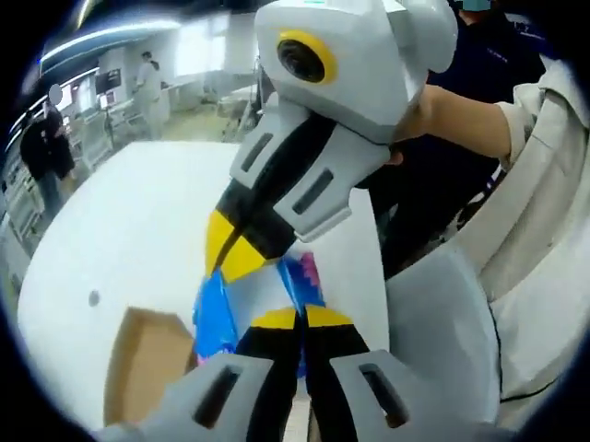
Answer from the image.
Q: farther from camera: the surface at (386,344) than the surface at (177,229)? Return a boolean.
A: false
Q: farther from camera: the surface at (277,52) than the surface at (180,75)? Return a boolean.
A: false
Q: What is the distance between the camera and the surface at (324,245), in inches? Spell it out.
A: sixteen inches
